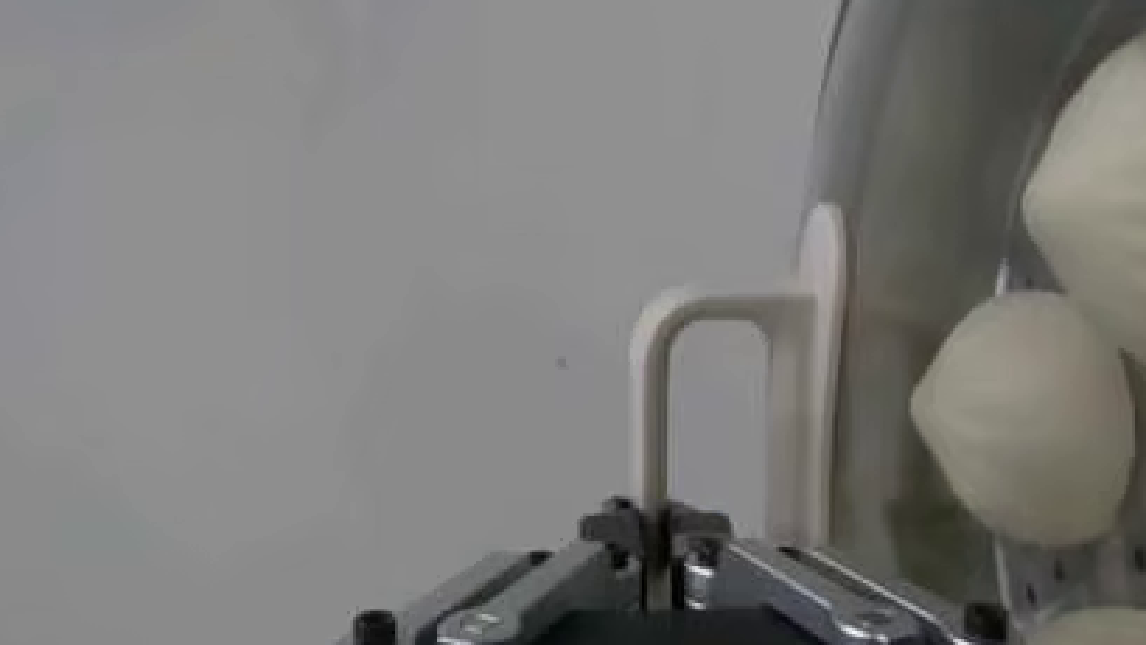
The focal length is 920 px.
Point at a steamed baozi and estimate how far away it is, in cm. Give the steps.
Position in the image: (1021, 399)
Opposite edges: (951, 334), (1117, 509)
Span in pixels = √((1117 − 951)² + (509 − 334)²) = 241 px
True span ≈ 6.6 cm
Depth = focal length × true span / span in pixels = 920 × 6.6 / 241 = 25.2 cm
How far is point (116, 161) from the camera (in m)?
0.565
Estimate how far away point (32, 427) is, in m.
0.602
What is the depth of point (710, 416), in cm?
57.3
